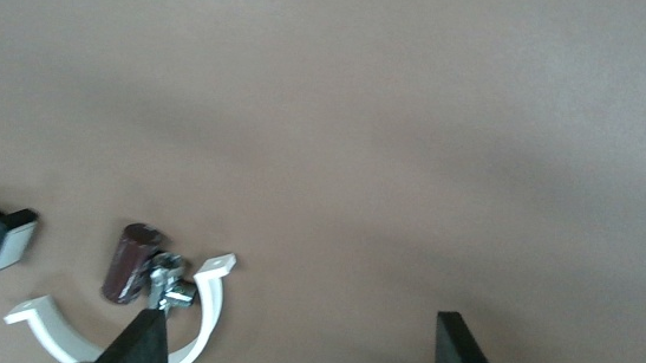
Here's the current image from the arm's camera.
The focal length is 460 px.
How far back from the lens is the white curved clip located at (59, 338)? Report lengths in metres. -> Maybe 0.390 m.
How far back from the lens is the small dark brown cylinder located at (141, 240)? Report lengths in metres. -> Maybe 0.356 m.
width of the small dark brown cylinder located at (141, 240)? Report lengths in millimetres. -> Just about 26 mm.
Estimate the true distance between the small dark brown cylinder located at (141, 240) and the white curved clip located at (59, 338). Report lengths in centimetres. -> I'd say 12.9 cm.
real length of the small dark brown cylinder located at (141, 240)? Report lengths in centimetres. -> I'd guess 6.5 cm.
